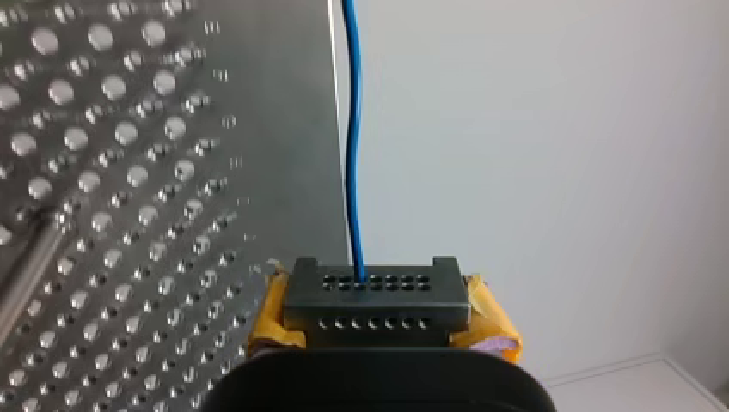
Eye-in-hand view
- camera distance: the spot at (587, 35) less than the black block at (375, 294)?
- no
